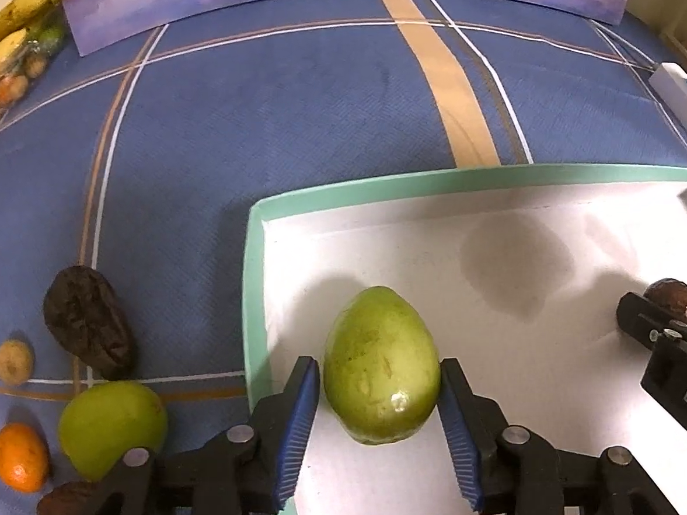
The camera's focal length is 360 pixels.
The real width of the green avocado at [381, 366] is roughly 0.039 m.
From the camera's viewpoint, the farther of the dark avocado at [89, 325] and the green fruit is the dark avocado.
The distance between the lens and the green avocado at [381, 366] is 0.100 m.
